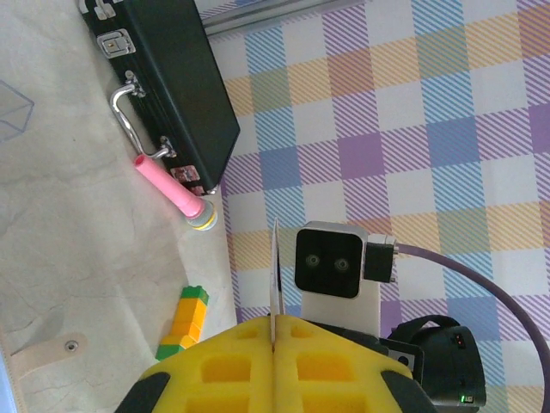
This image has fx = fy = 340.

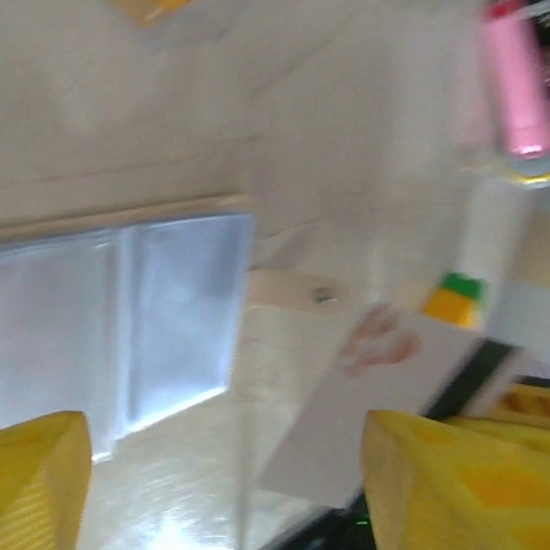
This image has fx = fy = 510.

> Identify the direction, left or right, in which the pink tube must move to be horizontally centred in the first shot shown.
right
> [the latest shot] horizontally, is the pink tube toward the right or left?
right
